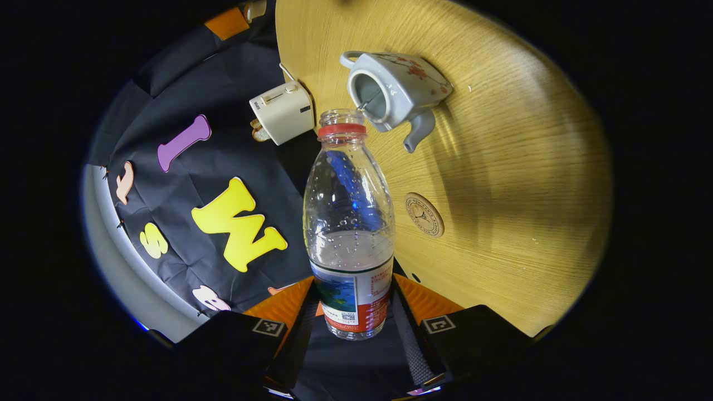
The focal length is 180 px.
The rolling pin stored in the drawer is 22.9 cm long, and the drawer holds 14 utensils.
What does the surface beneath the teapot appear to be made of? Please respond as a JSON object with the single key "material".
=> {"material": "wood"}
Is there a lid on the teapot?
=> No, the teapot does not have a lid on it.
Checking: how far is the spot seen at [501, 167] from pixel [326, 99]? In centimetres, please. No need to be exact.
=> My estimate is 35 cm.
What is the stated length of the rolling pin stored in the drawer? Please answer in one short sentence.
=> The rolling pin is stated to be 22.9 cm long.
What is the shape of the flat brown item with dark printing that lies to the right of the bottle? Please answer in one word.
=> Round
